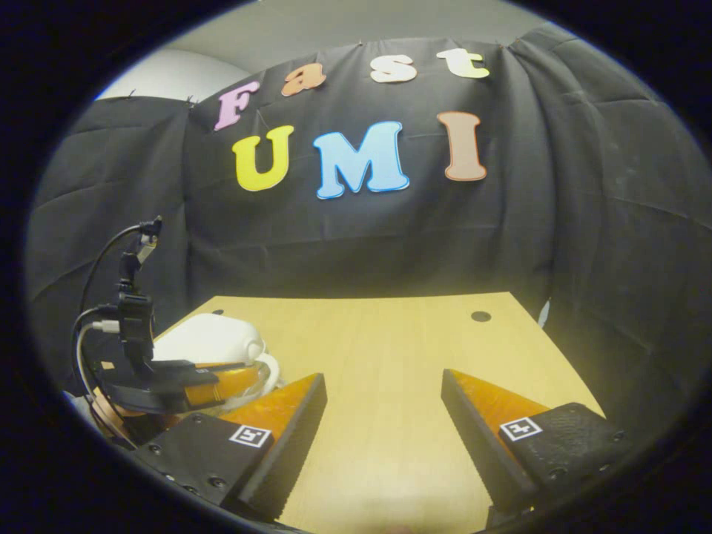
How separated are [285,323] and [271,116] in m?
0.921

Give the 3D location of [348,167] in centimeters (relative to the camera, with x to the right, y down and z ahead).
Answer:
(-3.1, -38.4, 74.2)

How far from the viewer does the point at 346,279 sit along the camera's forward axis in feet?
2.750

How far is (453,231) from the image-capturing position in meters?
0.709

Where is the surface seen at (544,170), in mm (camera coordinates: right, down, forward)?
(637, -392, 563)

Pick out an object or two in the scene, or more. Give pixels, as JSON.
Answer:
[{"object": "suitcase", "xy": [212, 341]}]

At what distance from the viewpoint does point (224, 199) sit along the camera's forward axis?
893 millimetres

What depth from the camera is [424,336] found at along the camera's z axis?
19.43 inches

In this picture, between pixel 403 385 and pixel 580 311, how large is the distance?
648 millimetres

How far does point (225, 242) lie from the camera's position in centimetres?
93.7

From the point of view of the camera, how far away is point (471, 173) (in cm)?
64.7

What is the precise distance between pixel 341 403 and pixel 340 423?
4.8cm

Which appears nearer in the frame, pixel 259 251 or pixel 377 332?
pixel 377 332

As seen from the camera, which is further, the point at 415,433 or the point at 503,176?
the point at 503,176

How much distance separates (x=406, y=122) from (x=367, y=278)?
0.638 m

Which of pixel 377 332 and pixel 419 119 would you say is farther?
pixel 419 119

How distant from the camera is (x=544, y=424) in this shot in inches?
1.95

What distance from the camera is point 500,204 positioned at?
0.646 metres
